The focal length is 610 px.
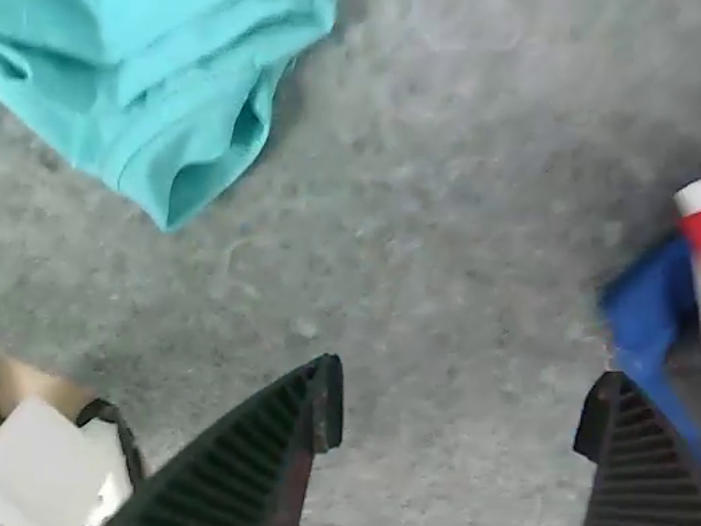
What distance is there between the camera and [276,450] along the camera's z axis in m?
0.103

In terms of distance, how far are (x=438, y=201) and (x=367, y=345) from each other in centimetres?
6.5

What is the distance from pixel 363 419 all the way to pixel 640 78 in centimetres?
16.9

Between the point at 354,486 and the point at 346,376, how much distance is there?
0.056m

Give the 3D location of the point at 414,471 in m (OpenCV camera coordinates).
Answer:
(0.029, 0.093, 0.268)

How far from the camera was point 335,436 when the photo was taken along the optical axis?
126 mm

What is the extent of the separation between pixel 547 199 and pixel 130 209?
15.3 cm

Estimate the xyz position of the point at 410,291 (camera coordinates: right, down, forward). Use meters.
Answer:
(0.024, 0.011, 0.238)

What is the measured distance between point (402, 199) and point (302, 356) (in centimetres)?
7.5

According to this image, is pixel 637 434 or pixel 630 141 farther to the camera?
pixel 630 141

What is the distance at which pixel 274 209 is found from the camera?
224 mm

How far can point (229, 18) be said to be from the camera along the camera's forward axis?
0.658 ft

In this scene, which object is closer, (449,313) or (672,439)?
(672,439)

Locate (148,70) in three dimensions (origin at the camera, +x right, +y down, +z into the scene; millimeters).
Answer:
(-66, -63, 204)

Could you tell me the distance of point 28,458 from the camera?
215 mm

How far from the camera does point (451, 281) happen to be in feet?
0.780

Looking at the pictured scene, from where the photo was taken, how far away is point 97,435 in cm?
24.6

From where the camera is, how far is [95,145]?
21.1 centimetres

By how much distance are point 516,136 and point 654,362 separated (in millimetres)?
102

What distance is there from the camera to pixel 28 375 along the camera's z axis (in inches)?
9.56

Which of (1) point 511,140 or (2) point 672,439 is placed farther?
(1) point 511,140
